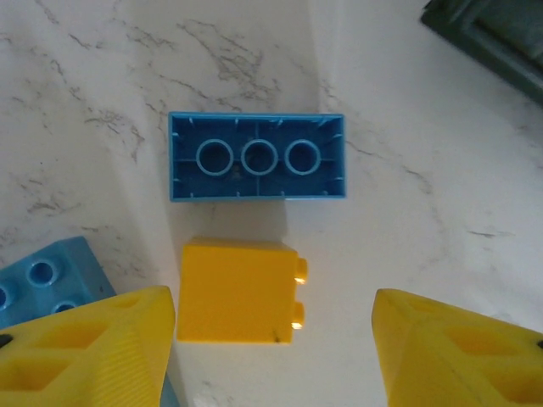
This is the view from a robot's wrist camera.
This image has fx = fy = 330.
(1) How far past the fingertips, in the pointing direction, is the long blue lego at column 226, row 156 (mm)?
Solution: 49 mm.
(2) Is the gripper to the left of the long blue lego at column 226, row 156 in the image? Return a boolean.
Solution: False
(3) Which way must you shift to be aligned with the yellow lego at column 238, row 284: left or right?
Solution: Left.
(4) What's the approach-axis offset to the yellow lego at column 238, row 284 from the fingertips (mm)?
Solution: 14 mm.
